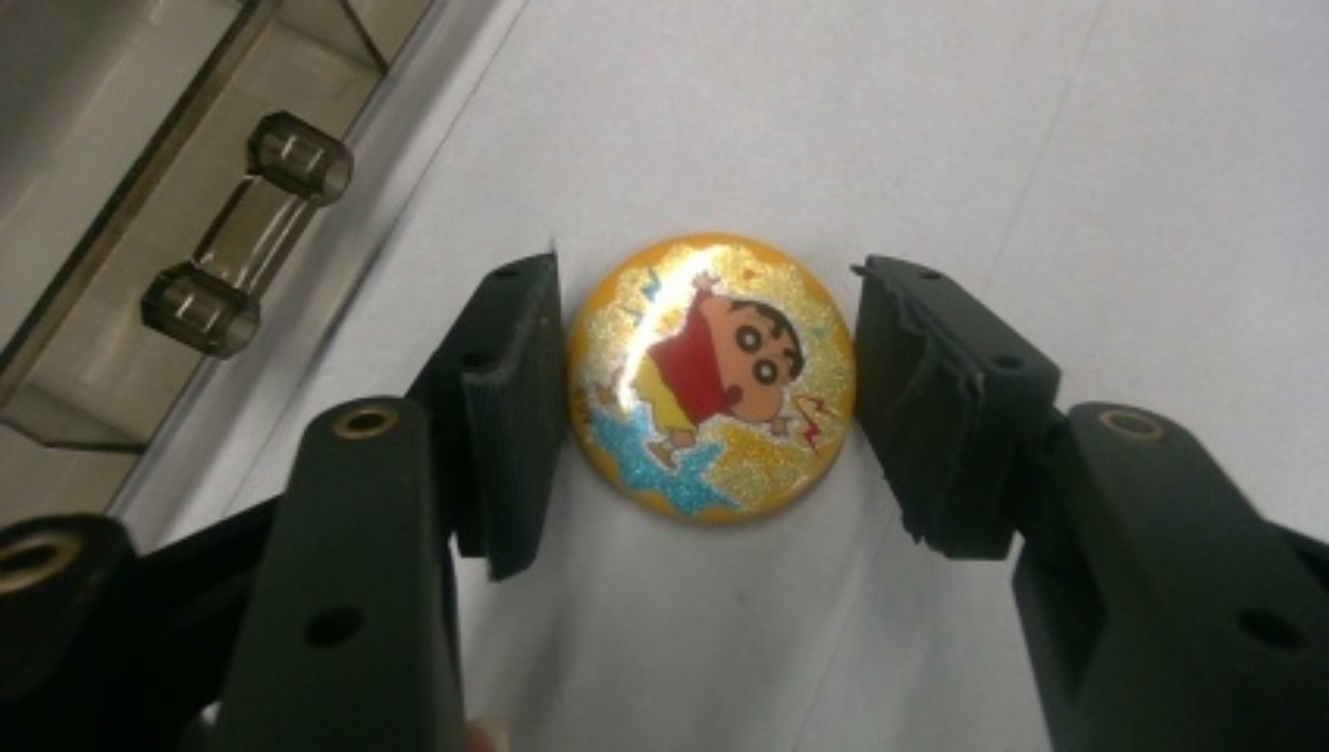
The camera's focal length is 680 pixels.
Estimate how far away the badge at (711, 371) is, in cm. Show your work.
Physical size ~ 4.3 cm
Edge pixels: (711, 236), (711, 521)
Size in pixels = 521 - 236 = 285 px
Depth = focal length * physical size / size in pixels = 680 * 4.3 / 285 = 10.3 cm
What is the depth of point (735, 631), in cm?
9.8
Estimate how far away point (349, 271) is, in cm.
10.7
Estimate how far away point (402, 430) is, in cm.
6.9
